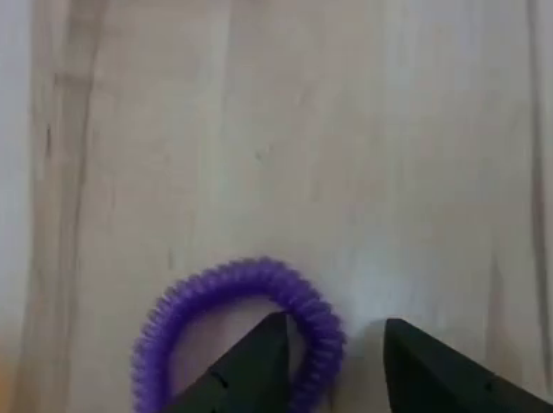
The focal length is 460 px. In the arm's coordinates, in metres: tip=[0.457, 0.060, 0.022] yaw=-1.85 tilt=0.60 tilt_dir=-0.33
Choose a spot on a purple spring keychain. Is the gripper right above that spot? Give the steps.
Purple spring keychain: pixel (238, 280)
Going straight down, the gripper lands at: (342, 336)
Offset right in the image: about -0.024 m
Offset up in the image: about 0.013 m
Image right, in the arm's axes = (cos(yaw), sin(yaw)) = (cos(-1.85), sin(-1.85)) = (-0.276, -0.961)
Image up, in the arm's axes = (-sin(yaw), cos(yaw)) = (0.961, -0.276)
Move = offset right * image right + offset up * image up = -0.024 * (-0.276, -0.961) + 0.013 * (0.961, -0.276) = (0.019, 0.019) m
New position = tip + move = (0.457, 0.060) + (0.019, 0.019) = (0.476, 0.079) m
Distance to move = sqrt(0.019^2 + 0.019^2) = 0.027 m
Lined up (within 0.02 m)? 0.027 >= 0.02, so no
